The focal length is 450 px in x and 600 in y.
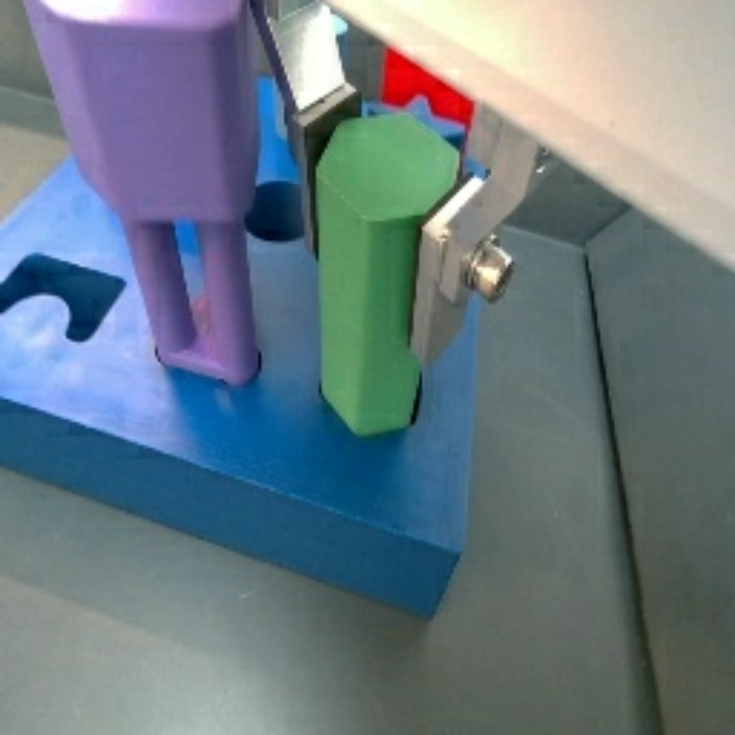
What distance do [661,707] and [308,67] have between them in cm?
21.6

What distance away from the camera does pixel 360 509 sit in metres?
0.157

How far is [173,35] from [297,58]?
0.106ft

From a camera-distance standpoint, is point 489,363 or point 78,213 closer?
point 78,213

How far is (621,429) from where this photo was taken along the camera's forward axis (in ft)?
0.786

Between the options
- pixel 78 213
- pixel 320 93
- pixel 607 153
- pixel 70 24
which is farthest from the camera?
pixel 78 213

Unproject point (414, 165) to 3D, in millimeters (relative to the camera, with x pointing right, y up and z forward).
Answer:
(15, 41, 122)

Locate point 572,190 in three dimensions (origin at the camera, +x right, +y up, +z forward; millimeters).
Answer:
(153, 95, 319)

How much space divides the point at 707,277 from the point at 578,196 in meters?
0.100

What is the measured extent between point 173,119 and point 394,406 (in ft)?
0.322

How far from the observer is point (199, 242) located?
0.465ft

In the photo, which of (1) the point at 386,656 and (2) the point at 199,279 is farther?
(2) the point at 199,279

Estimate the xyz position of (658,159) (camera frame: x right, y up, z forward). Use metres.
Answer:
(0.042, 0.022, 0.063)

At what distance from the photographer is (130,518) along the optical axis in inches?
7.86

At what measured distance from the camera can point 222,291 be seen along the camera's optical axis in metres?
0.150

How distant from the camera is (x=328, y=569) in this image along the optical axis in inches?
7.21

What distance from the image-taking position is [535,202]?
32.7 centimetres

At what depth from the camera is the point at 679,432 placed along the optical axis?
0.709 feet

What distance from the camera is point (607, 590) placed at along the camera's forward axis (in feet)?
0.666

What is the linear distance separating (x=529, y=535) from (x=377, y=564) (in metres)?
0.087

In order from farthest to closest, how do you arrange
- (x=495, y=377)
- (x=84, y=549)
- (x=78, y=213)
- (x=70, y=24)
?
1. (x=495, y=377)
2. (x=78, y=213)
3. (x=84, y=549)
4. (x=70, y=24)

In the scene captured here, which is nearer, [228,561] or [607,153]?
[607,153]

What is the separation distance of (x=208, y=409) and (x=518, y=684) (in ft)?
0.488
